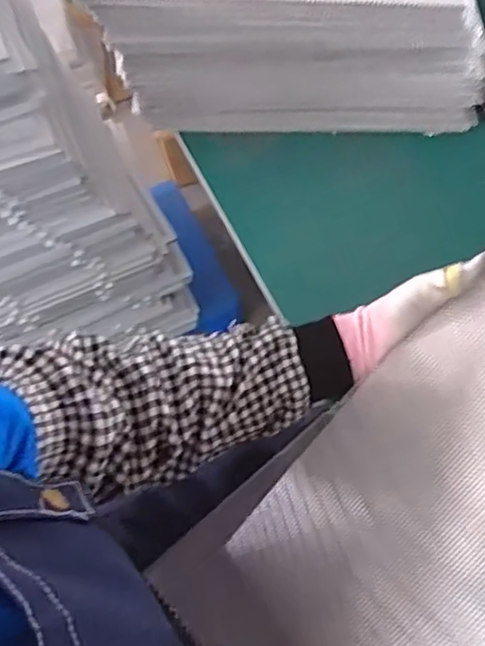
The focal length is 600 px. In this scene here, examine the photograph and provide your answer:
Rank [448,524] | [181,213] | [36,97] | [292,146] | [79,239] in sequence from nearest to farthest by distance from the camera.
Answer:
1. [448,524]
2. [36,97]
3. [292,146]
4. [79,239]
5. [181,213]

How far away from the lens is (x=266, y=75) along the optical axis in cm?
58.0

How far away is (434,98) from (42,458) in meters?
0.481

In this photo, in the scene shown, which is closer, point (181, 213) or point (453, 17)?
point (453, 17)

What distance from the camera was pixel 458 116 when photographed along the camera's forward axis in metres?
0.599

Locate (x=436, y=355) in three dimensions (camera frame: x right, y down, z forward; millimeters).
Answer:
(156, 25, 463)

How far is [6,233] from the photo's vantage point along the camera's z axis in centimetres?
67.9

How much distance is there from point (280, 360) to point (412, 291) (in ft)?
0.386

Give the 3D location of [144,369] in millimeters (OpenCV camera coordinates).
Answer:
(-65, 31, 452)

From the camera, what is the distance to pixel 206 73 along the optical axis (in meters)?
0.589

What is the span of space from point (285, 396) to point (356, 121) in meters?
0.322

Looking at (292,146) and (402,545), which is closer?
(402,545)

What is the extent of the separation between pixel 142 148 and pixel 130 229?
722mm

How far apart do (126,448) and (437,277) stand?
0.854 ft

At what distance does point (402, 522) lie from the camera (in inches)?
18.75

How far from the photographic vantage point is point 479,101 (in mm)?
579

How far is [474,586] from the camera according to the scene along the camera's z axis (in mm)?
443

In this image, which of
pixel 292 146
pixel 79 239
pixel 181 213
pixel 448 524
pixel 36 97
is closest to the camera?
pixel 448 524

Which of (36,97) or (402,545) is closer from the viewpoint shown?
(402,545)

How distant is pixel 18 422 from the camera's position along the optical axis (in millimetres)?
379

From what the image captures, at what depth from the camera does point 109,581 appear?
0.327 m

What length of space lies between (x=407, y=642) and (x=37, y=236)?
0.532 m

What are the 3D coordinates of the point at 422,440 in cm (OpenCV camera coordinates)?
(14.6, 9.3, 47.1)
